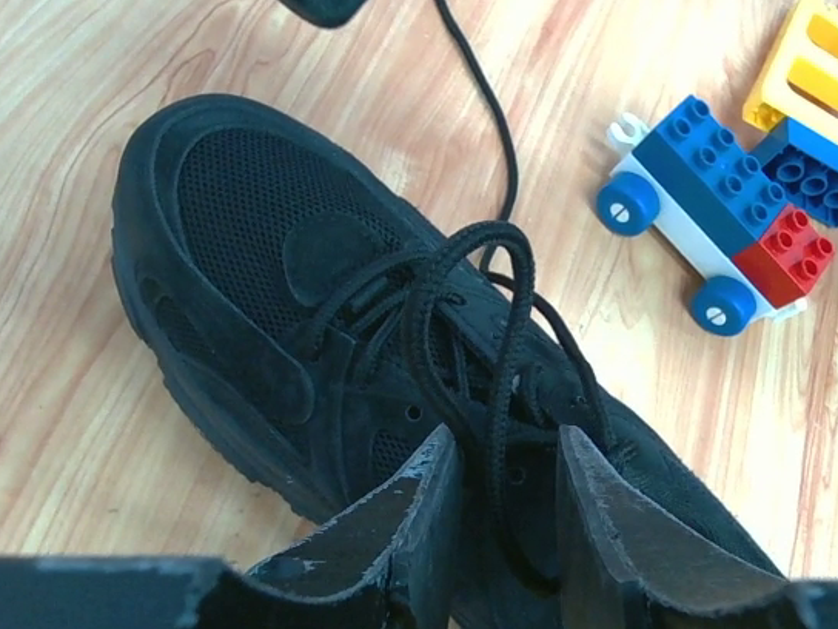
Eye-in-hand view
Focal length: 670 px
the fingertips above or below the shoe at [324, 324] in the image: below
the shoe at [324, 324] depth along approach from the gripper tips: 3.2 centimeters
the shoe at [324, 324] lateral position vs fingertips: 4.7 centimeters to the left
